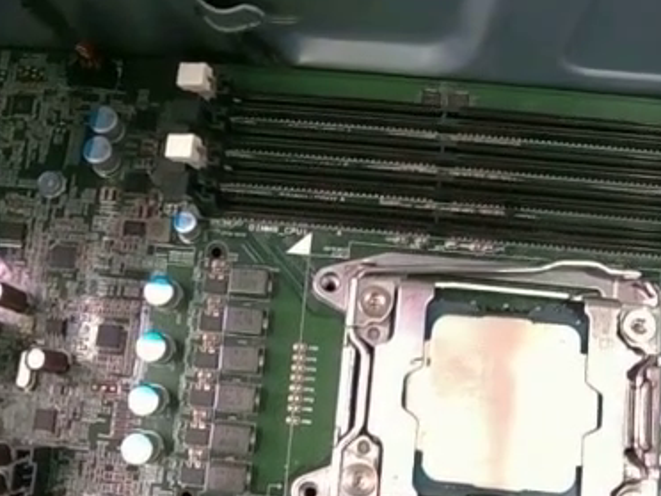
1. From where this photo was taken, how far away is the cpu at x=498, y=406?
7.0 inches
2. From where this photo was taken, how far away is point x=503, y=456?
6.9 inches
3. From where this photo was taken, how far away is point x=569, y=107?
8.1 inches
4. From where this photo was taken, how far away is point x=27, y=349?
7.6 inches
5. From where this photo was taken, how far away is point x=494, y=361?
7.2 inches
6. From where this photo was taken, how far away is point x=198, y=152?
7.4 inches
